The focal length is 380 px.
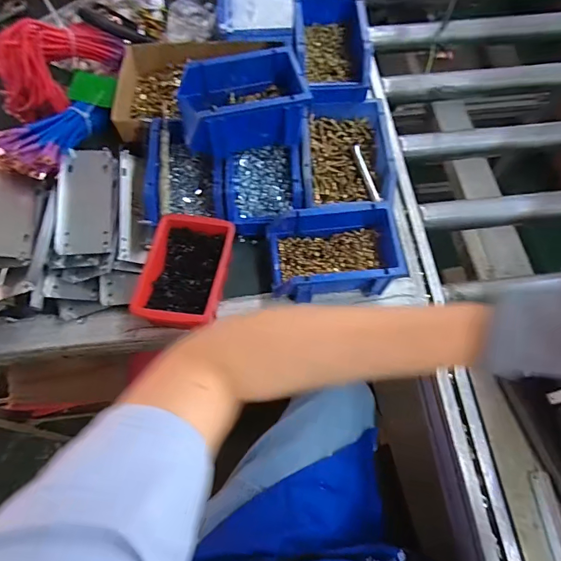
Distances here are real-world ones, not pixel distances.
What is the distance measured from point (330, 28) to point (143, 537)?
688 mm

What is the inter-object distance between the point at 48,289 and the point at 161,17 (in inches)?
22.95

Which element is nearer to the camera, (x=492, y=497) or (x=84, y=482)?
(x=84, y=482)

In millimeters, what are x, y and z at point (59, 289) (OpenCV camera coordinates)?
(-285, 14, 500)

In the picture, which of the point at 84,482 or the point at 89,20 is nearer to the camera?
the point at 84,482

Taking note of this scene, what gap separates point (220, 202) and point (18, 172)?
270 mm

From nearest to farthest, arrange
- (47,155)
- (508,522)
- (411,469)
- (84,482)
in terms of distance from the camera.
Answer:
(84,482)
(508,522)
(47,155)
(411,469)

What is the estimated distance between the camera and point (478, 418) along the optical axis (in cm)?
46.7

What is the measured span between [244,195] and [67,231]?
9.30 inches

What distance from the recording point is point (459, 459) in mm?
450

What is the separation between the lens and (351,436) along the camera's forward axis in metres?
0.555

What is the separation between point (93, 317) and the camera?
0.504 meters

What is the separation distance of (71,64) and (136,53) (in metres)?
0.143

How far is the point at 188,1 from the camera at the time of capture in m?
0.751

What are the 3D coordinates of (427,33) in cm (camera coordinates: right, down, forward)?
(29.7, -49.4, 82.8)

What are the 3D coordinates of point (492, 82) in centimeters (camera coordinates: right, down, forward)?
(41.7, -38.4, 79.4)

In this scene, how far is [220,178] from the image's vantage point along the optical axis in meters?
0.526

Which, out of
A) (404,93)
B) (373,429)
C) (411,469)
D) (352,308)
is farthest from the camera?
(411,469)

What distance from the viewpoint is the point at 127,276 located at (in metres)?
0.527

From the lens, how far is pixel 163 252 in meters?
0.511

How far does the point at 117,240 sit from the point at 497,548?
0.591m

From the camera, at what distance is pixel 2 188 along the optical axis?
19.71 inches

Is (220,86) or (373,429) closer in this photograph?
(220,86)
